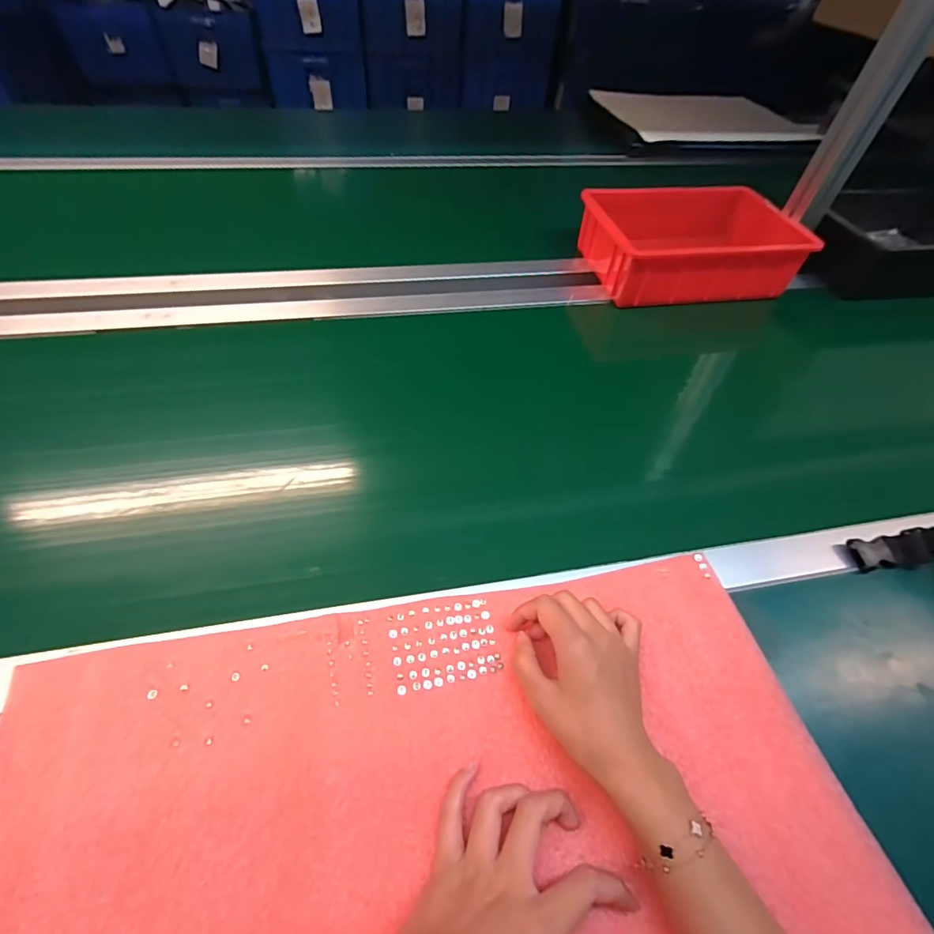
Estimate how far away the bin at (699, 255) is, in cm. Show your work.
Opposite edges: (576, 247), (823, 242)
Actual size ≈ 38.7 cm
Size in pixels = √((823 − 576)² + (247 − 242)²) = 247 px
Focal length ≈ 460 px
Distance = focal length × actual size ÷ size in pixels = 460 × 38.7 ÷ 247 = 72.1 cm
